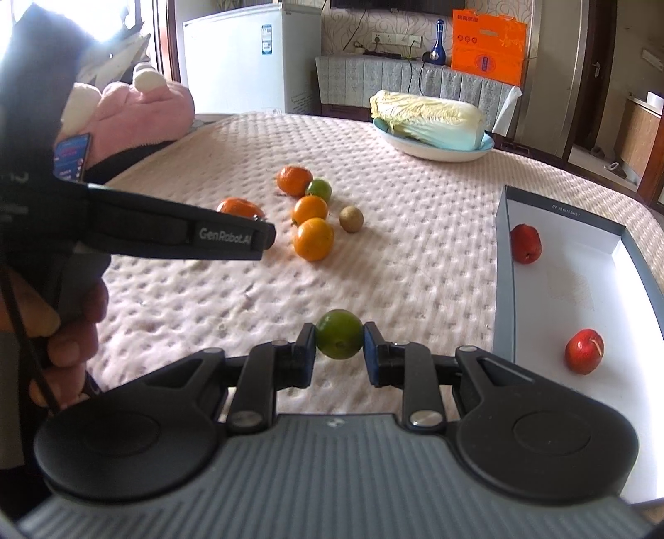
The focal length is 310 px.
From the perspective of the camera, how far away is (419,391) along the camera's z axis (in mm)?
66

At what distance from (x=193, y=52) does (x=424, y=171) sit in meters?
2.051

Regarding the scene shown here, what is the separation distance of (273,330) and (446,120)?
1.259ft

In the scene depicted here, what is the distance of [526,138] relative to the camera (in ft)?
5.586

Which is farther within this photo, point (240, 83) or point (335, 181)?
point (240, 83)

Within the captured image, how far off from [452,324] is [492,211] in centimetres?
18.5

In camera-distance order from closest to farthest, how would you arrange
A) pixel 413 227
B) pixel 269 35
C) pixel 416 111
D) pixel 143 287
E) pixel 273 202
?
pixel 143 287 → pixel 413 227 → pixel 273 202 → pixel 416 111 → pixel 269 35

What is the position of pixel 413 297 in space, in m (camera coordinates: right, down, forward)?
(0.058, 0.033, 0.225)

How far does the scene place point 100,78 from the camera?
74.2 centimetres

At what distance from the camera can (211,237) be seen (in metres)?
0.110

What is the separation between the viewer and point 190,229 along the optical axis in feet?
0.326

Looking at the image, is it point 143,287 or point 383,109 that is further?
point 383,109

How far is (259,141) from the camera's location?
0.478 meters

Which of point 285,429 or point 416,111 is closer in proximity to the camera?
point 285,429

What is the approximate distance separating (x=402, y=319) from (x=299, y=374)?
13.1cm

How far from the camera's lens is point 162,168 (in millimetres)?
410

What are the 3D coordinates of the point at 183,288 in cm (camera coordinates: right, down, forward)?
(-12.4, 2.7, 22.6)

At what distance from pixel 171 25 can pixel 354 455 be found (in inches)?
98.97

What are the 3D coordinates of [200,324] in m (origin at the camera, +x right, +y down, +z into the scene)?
(-0.097, 0.049, 0.200)

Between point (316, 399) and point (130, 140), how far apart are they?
475 millimetres

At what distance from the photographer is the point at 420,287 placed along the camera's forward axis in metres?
0.232

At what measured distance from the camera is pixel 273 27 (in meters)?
1.362

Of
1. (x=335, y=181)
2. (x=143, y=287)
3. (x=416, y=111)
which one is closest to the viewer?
(x=143, y=287)
